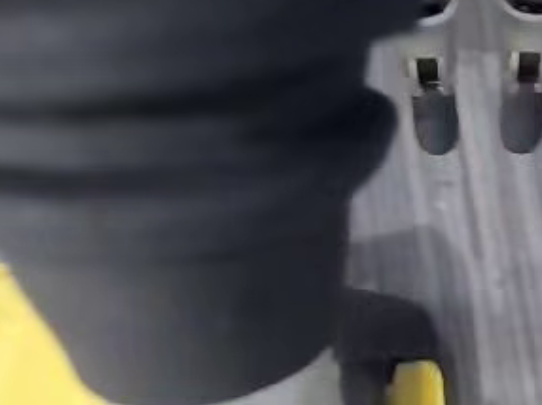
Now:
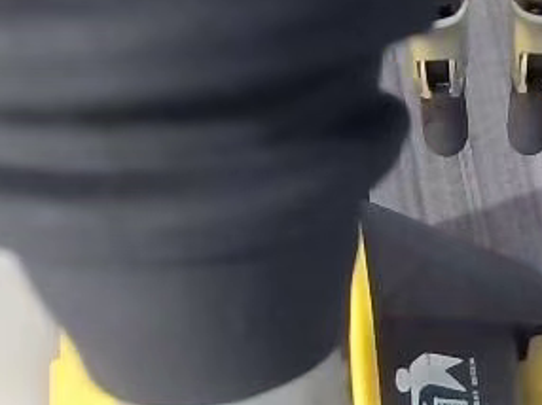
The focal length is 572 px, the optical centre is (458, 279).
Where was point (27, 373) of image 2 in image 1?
out of view
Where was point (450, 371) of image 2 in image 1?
hidden
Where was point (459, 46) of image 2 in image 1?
on the gripper
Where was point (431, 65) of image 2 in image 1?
on the gripper
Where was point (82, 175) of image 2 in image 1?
on the gripper
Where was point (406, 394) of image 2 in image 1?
out of view
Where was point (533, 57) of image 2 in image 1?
on the gripper
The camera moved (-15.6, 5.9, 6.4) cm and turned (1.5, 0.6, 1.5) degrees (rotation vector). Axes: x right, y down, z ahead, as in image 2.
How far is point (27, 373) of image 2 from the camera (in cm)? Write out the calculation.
Same point in image 1: out of view, so can't triangulate
Depth ≈ 46.4 cm
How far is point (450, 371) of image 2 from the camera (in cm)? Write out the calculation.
Same point in image 1: hidden, so can't triangulate
Depth ≈ 41.7 cm
